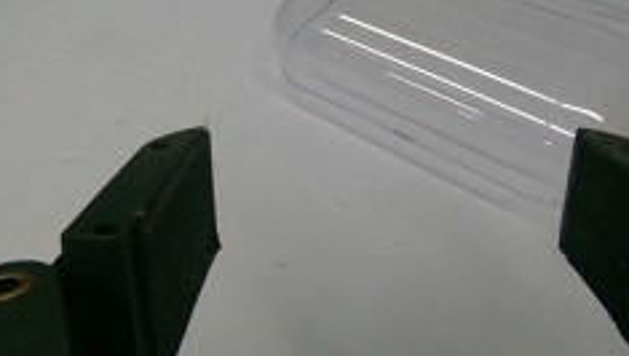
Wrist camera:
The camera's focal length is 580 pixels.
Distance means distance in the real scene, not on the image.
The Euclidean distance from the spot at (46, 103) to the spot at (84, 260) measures 18 cm.
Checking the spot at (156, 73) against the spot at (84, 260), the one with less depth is the spot at (84, 260).
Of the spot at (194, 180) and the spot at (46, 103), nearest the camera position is the spot at (194, 180).
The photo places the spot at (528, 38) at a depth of 22 cm.
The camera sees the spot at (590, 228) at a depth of 9 cm.
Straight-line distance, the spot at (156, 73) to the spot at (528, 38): 14 cm.
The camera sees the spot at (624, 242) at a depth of 8 cm.
